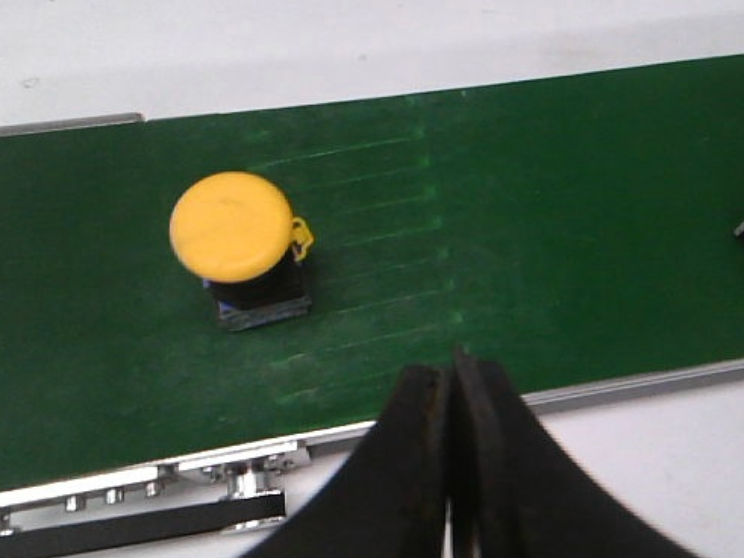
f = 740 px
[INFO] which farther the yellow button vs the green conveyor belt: the green conveyor belt
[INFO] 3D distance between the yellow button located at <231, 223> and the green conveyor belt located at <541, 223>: 145 mm
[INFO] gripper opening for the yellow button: 37 mm
